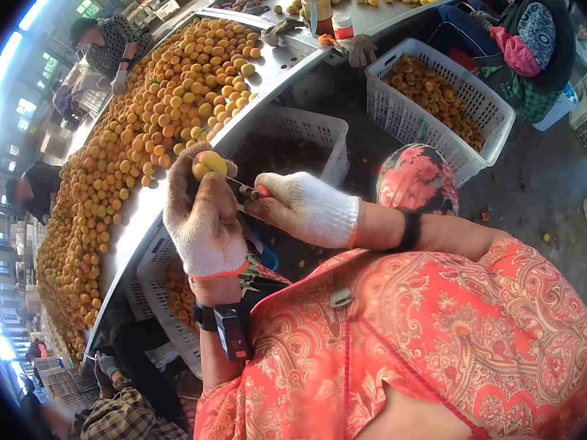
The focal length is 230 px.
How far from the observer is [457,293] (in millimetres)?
146

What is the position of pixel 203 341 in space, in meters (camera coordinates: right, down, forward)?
(-0.121, 0.161, 0.250)

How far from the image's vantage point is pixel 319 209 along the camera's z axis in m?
0.22

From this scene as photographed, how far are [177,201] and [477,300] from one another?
286 millimetres

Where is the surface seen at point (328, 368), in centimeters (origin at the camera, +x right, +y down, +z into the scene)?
(2.8, 12.6, 15.9)

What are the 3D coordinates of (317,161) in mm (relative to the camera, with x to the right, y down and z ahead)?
(84, -210, 781)

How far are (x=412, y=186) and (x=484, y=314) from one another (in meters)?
0.26

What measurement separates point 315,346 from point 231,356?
9.5 cm

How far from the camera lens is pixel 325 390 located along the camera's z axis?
5.51 inches

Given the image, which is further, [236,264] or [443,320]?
[236,264]

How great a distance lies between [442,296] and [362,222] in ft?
0.36

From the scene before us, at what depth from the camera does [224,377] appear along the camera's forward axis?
0.23m

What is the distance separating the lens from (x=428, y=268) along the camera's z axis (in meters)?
0.18

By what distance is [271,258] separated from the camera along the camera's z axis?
86.2 centimetres

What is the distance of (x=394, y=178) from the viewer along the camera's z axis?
14.35 inches

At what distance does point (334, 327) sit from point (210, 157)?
20.5 centimetres

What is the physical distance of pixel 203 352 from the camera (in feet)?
0.83

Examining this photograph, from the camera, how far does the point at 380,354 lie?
0.501 ft

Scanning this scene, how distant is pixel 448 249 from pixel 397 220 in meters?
0.07
